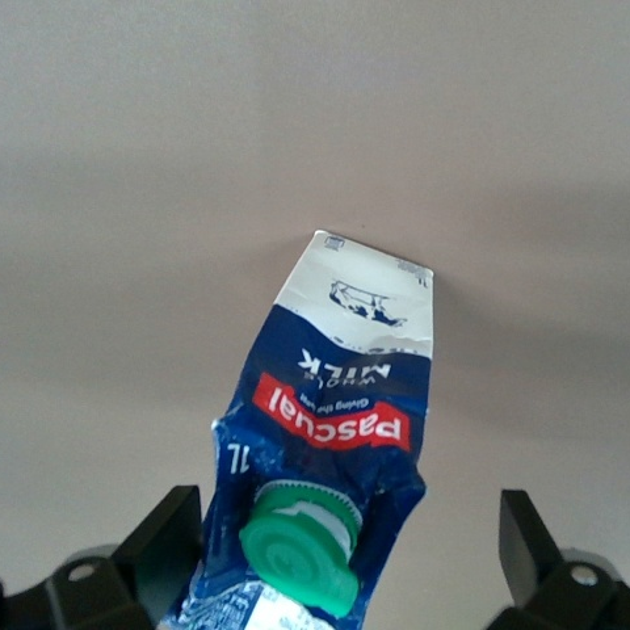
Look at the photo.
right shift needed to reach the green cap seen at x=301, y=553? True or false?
False

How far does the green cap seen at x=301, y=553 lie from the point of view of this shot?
Approximately 13.0cm

